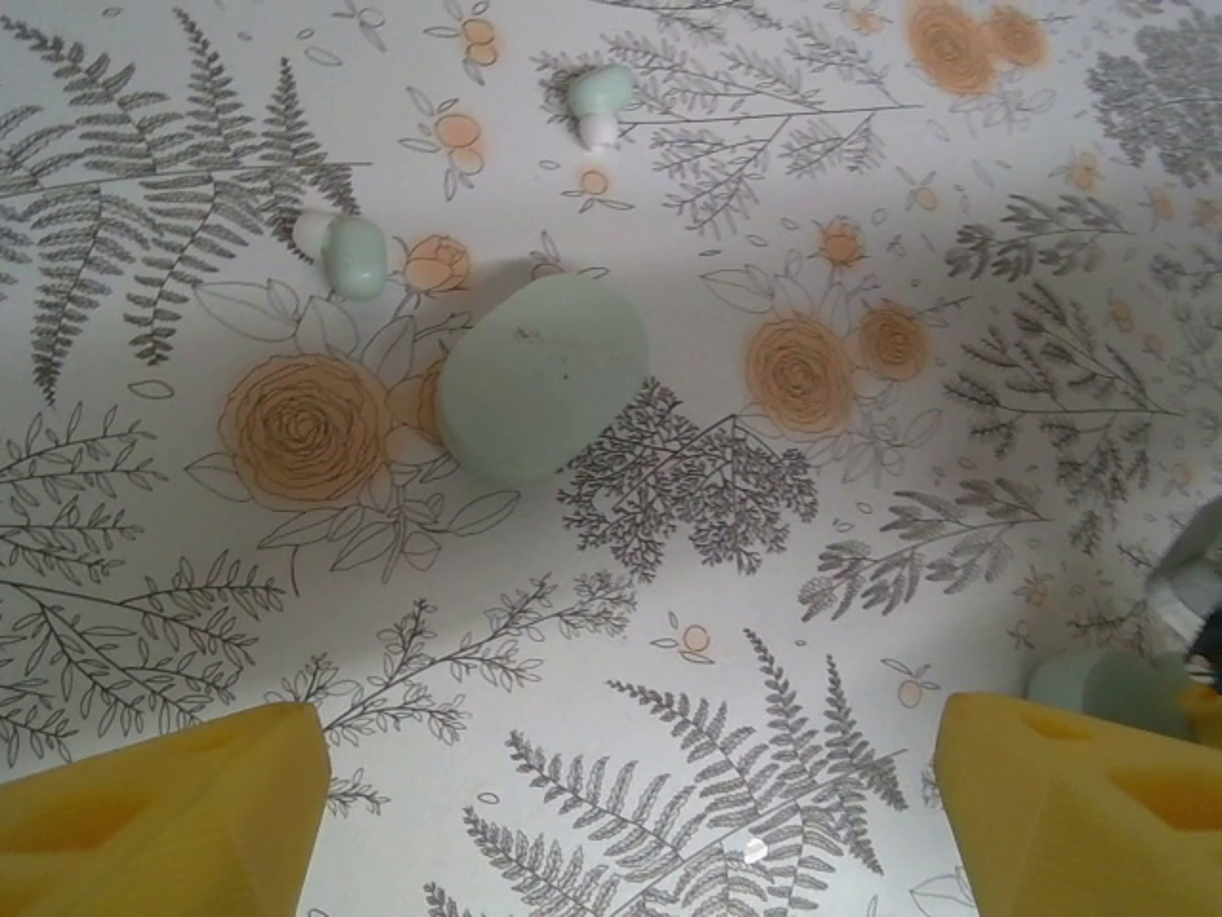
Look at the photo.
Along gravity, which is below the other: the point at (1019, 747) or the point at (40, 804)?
the point at (40, 804)
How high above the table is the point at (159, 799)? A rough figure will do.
0.11 m
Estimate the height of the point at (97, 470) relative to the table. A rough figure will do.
0.00 m
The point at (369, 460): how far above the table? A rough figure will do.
0.00 m
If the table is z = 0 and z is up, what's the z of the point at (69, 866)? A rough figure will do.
0.12 m
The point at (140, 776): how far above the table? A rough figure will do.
0.11 m
